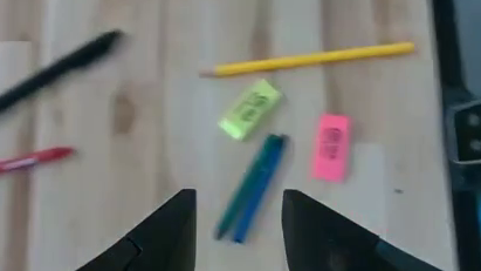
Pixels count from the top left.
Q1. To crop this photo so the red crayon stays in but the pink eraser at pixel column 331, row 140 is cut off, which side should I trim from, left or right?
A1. right

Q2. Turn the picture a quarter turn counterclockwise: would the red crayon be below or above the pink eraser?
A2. below

